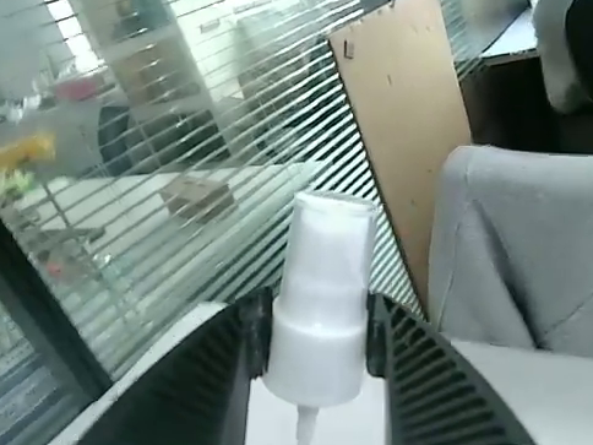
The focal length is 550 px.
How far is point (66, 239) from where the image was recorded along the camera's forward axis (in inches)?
30.33

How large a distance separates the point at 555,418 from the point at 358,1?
1.087 m

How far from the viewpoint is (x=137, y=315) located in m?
0.849

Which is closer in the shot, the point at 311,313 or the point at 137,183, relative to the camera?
the point at 311,313

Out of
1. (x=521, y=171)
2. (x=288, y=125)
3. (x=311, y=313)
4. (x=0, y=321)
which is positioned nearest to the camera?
(x=311, y=313)

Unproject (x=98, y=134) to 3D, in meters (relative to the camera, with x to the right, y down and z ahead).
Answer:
(-0.274, -0.123, 0.800)

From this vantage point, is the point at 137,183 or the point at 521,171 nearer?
the point at 521,171

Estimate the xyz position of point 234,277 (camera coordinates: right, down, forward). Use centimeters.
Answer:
(-10.9, 9.8, 99.0)

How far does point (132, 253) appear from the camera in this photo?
844 mm

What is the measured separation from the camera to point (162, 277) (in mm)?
882

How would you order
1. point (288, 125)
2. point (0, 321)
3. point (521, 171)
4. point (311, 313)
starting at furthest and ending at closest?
point (288, 125) → point (0, 321) → point (521, 171) → point (311, 313)

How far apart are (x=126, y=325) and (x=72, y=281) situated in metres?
0.107

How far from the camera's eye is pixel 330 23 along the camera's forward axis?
121.6 cm

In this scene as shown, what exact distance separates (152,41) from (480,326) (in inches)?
24.96

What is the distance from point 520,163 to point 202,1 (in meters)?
0.645

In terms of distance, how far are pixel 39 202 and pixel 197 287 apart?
0.932 ft

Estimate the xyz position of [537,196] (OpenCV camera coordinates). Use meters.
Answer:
(0.224, -0.024, 0.499)

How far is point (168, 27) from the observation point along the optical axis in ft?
2.911

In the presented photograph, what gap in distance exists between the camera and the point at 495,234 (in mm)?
557

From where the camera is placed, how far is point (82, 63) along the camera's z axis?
2.571 feet

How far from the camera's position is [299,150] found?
3.724 feet

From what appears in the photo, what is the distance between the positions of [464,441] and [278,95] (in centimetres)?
104.4

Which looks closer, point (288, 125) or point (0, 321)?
point (0, 321)
